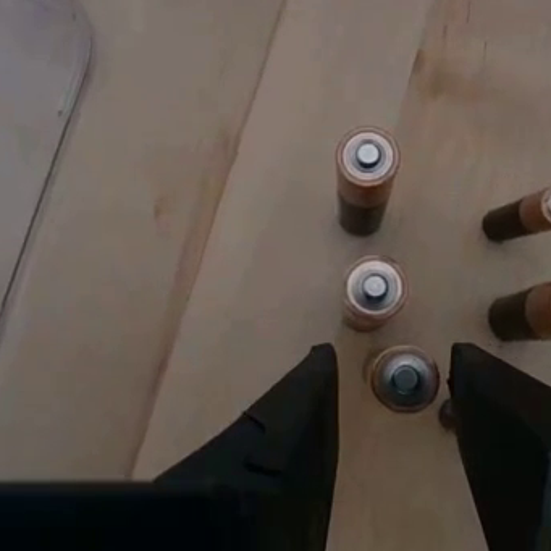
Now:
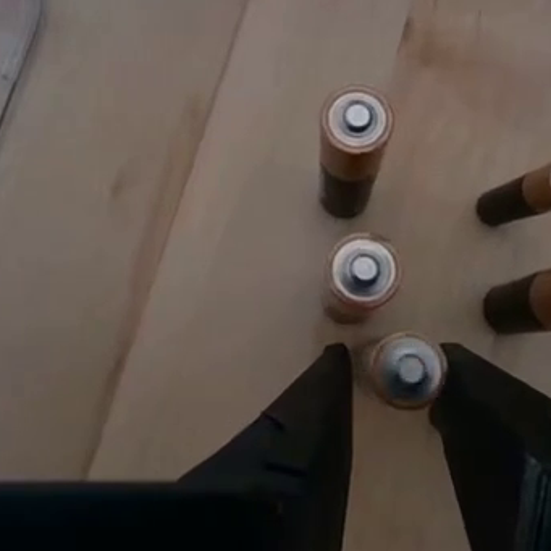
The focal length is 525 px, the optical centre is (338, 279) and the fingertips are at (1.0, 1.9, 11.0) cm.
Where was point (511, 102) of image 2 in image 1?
[515, 125]
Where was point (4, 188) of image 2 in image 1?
[59, 212]
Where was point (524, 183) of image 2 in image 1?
[520, 206]
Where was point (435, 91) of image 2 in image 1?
[444, 116]
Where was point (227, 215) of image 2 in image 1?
[255, 234]
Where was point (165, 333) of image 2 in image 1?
[201, 341]
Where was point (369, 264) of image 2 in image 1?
[378, 282]
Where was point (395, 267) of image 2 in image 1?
[401, 285]
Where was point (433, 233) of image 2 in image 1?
[444, 247]
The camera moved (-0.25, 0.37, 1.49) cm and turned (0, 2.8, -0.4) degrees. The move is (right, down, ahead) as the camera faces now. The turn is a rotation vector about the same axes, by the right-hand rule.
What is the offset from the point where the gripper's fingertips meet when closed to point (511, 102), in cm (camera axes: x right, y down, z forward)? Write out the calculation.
In image 1: (515, 125)
Lens distortion: small
Corrected for the turn = (515, 125) rotated by (0, -2.8, 0.4) degrees = (488, 128)
Shift in y = 128 - 102 = 26 px
Pixels from centre = 128 - 279 = -151 px
Depth = (focal length * move down - pixels from centre * move ahead) / shift = (525 * 0.37 - (-151) * 1.49) / 26 = (194.25 - (-224.99)) / 26 = 419.24 / 26 = 16.1 cm
Right of the camera = (x - centre x) * depth / focal length = (511 - 338) * 16.1 / 525 = 5.3 cm
Down from the camera = (y - centre y) * depth / focal length = (102 - 279) * 16.1 / 525 = -5.4 cm
Offset = (right, down, depth) - fingertips = (5.3, -5.4, 16.1) - (1.0, 1.9, 11.0) = (4.3, -7.3, 5.1) cm
Between the fingers? no
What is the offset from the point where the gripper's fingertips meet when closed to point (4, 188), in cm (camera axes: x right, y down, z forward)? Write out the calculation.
In image 1: (59, 212)
Lens distortion: small
Corrected for the turn = (59, 212) rotated by (0, -2.8, 0.4) degrees = (26, 208)
Shift in x = 26 - 4 = 22 px
Pixels from centre = 26 - 338 = -312 px
Depth = (focal length * move right - pixels from centre * move ahead) / shift = (525 * (-0.25) - (-312) * 1.49) / 22 = (-131.25 - (-464.88)) / 22 = 333.63 / 22 = 15.2 cm
Right of the camera = (x - centre x) * depth / focal length = (4 - 338) * 15.2 / 525 = -9.7 cm
Down from the camera = (y - centre y) * depth / focal length = (188 - 279) * 15.2 / 525 = -2.6 cm
Offset = (right, down, depth) - fingertips = (-9.7, -2.6, 15.2) - (1.0, 1.9, 11.0) = (-10.7, -4.5, 4.2) cm
Between the fingers? no
